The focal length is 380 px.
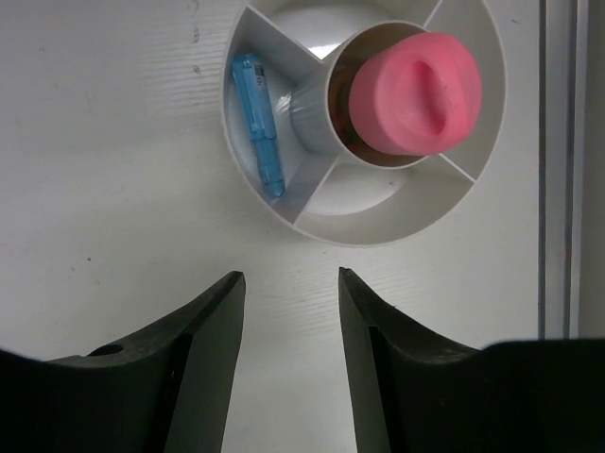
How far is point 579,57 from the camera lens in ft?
1.02

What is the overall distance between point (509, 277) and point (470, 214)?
0.08m

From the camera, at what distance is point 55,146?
0.796 ft

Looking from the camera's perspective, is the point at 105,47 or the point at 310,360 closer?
the point at 105,47

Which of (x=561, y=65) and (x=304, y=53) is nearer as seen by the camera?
(x=304, y=53)

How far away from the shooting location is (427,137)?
128mm

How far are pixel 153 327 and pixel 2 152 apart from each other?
22.7cm

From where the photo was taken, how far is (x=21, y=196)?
0.806 ft

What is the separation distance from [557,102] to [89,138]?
0.37 meters

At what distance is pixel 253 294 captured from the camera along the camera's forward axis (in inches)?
11.64

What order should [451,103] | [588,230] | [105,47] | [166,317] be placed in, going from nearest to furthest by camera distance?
[166,317], [451,103], [105,47], [588,230]

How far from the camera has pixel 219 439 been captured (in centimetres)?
10.9

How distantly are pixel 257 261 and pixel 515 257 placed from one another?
0.23 m

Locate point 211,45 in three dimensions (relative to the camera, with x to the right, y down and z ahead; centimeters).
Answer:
(-6.2, -12.2, 24.6)

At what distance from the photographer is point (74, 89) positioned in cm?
23.7

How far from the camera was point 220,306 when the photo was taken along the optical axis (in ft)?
0.35

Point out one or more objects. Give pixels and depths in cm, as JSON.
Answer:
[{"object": "pink-capped tube", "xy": [416, 90], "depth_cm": 12.3}, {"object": "blue pen", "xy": [260, 123], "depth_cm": 23.0}]

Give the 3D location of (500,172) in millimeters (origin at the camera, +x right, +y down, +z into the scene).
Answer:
(166, -48, 313)
